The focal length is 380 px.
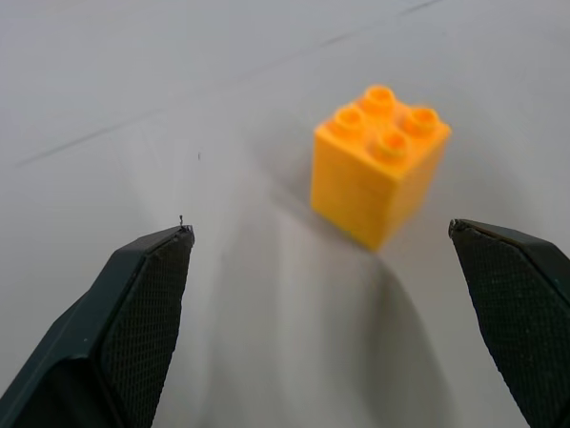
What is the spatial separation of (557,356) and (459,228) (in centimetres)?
4.2

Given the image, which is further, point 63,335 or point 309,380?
point 309,380

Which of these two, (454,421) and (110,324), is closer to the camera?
(110,324)

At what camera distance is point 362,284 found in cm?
13.7

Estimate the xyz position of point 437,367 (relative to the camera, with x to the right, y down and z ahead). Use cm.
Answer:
(4.7, 4.7, 11.4)

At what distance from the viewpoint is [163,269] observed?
0.08 metres

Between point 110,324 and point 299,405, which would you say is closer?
point 110,324

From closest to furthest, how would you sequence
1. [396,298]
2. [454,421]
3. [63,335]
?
[63,335], [454,421], [396,298]

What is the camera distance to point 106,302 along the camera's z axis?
6.2cm

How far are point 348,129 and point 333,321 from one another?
6.5 cm

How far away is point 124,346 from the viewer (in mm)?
61

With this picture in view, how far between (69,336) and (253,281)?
0.280 ft

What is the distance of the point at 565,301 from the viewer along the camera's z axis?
0.06 meters

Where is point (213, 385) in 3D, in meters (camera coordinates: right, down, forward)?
(-0.022, 0.053, 0.115)

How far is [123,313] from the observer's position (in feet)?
0.20

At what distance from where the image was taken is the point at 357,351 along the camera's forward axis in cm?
12.0

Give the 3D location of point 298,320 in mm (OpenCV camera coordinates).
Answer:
(5, 37, 129)

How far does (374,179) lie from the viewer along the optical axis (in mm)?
119

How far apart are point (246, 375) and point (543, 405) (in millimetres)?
80

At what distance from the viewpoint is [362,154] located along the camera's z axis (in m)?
0.12

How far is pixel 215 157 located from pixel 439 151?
9.6 centimetres

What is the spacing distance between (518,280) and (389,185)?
0.05 m

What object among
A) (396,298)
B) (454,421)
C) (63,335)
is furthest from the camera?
(396,298)
